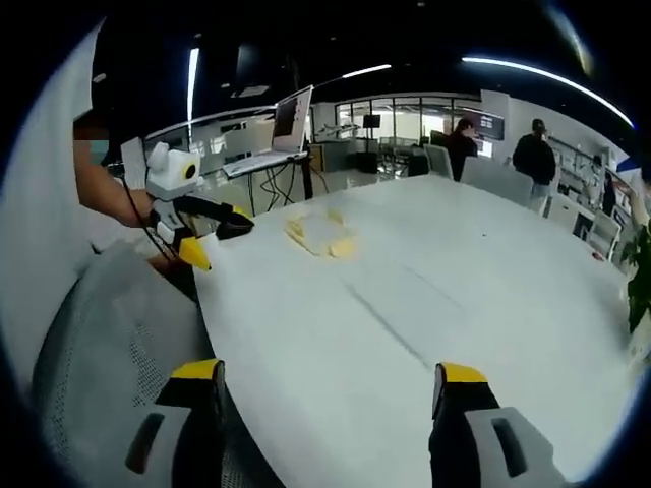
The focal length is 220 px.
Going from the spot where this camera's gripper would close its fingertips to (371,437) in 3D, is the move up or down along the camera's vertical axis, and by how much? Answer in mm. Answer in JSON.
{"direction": "down", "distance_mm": 101}

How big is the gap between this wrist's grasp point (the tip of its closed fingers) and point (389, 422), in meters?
0.105

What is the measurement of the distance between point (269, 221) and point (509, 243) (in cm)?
62.8

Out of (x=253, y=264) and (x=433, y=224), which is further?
(x=433, y=224)

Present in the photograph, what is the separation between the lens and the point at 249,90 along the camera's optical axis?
3651 millimetres

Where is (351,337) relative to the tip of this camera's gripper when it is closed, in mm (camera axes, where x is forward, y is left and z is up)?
(112, -18, -33)

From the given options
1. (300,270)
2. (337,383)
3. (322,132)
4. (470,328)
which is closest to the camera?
(337,383)

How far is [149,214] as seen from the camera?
21.8 centimetres

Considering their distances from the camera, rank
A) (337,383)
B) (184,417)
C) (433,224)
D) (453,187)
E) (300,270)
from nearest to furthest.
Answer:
(184,417) → (337,383) → (300,270) → (433,224) → (453,187)

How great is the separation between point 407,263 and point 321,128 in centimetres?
550.1

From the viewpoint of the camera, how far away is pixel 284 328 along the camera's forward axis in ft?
0.839

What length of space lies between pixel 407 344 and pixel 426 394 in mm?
68

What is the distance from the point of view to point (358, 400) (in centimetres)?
17.4

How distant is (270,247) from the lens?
431 millimetres

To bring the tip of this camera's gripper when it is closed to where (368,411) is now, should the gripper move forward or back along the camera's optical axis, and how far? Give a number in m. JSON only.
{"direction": "forward", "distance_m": 0.035}

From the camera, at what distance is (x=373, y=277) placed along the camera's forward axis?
32.9cm

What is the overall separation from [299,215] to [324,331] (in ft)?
1.281

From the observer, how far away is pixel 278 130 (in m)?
0.751

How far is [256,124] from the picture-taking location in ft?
13.809

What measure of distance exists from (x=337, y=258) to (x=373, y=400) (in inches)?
9.83

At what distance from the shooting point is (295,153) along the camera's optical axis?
2.088 feet

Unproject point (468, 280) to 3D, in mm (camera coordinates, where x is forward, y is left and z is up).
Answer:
(300, -235, -30)

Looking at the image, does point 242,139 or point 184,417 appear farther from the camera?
point 242,139

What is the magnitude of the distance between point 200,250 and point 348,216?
1.270 feet

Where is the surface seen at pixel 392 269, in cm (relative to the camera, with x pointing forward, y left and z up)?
(33.9, -10.7, -1.3)

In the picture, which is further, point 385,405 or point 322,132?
point 322,132

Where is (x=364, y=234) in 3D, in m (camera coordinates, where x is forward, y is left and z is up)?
(0.447, -0.080, 0.058)
